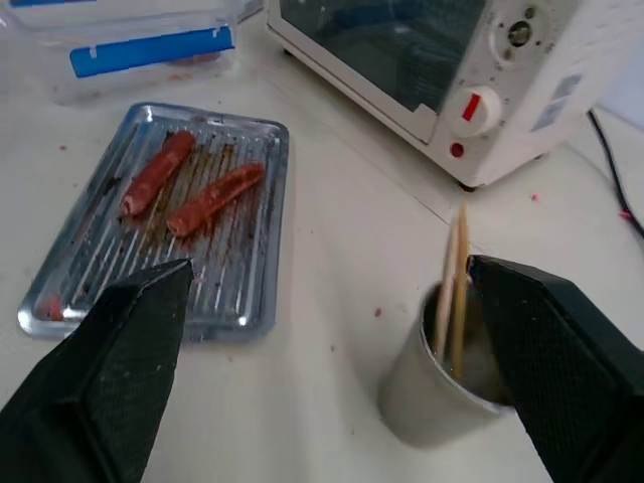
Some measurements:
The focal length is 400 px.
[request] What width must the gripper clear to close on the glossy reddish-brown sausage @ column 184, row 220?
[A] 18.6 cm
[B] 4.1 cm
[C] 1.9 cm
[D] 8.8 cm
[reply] C
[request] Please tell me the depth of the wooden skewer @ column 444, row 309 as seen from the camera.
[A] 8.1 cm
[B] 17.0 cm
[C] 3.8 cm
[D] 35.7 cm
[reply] B
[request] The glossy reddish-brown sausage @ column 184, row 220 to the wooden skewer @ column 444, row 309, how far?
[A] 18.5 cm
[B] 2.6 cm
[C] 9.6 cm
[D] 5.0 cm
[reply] A
